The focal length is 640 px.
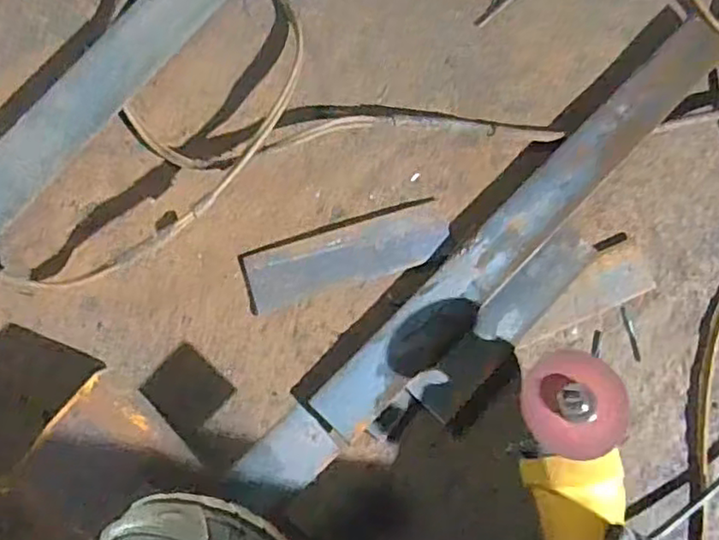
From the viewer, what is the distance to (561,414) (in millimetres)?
475

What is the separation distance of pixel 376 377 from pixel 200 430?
0.144 m

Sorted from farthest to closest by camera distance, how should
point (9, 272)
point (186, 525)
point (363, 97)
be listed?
point (363, 97) → point (9, 272) → point (186, 525)

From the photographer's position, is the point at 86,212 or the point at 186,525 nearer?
the point at 186,525

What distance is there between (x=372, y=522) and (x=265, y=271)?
220mm

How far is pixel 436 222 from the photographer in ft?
1.787

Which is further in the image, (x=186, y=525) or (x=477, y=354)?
(x=477, y=354)

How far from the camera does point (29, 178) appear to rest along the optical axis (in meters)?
0.498

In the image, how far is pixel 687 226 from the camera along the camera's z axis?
0.574 m

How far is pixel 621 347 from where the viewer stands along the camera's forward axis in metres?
0.559

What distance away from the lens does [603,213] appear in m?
0.562

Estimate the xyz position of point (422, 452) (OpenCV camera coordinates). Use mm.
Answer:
(51, 149, 531)

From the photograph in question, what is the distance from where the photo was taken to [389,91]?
1.801 feet

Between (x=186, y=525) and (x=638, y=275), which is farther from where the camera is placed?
(x=638, y=275)

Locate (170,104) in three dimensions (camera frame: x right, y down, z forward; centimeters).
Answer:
(-15.3, -13.4, 51.9)

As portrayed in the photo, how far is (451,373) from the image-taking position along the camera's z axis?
1.738ft

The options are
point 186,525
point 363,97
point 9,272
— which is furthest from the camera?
point 363,97

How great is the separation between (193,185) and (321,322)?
0.498 ft

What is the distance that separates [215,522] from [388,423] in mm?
159

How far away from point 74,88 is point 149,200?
0.103 metres

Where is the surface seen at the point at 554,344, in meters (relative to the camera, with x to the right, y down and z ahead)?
(0.166, 0.063, 0.549)

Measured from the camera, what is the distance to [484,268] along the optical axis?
534 millimetres

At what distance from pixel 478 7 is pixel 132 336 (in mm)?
402
